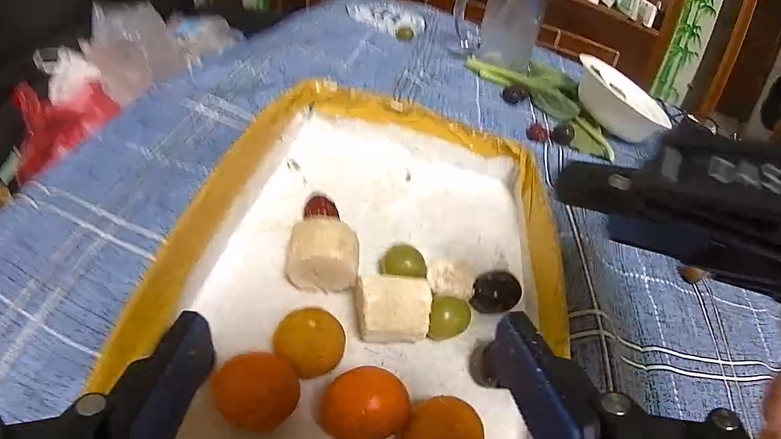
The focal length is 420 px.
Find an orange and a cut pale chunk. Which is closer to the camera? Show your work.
Orange: pixel (365, 406), depth ≈ 14.8 cm
Cut pale chunk: pixel (323, 248), depth ≈ 20.6 cm
Depths: 14.8 < 20.6
Closer to the camera: orange
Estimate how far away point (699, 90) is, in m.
1.006
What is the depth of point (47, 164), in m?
0.529
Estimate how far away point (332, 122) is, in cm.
32.5
